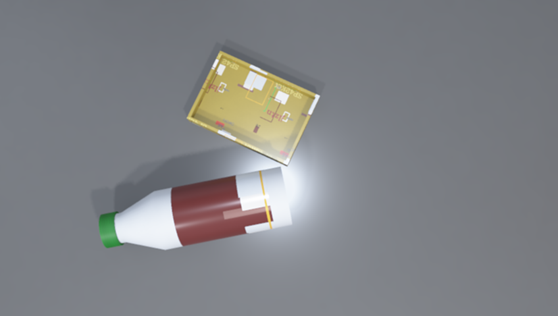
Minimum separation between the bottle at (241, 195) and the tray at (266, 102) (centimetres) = 0.7
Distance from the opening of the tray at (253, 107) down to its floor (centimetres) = 1.2
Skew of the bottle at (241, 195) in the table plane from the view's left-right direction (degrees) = 11
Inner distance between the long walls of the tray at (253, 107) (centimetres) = 6.5
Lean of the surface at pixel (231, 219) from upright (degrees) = 61
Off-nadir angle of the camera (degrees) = 8
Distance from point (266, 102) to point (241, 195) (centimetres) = 10.4
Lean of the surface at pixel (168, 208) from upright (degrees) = 74
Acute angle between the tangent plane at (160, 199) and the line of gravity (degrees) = 52
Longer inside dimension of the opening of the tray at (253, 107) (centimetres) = 9.6
